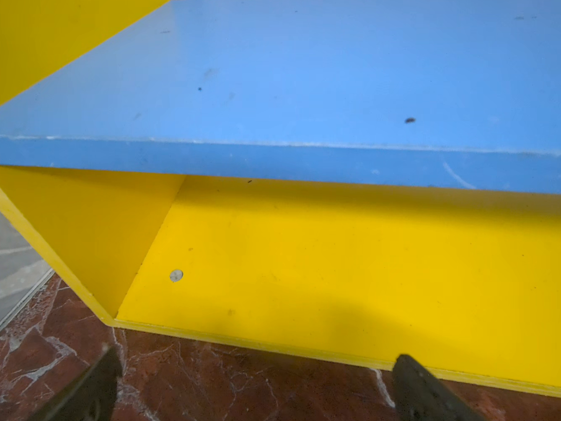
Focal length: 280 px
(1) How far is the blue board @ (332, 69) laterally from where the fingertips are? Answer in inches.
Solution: right 1.3 inches
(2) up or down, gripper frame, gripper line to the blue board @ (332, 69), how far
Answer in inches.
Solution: up 3.3 inches
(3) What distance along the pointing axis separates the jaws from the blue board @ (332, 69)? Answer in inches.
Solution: 2.5 inches
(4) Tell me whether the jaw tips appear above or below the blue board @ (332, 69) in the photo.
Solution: below
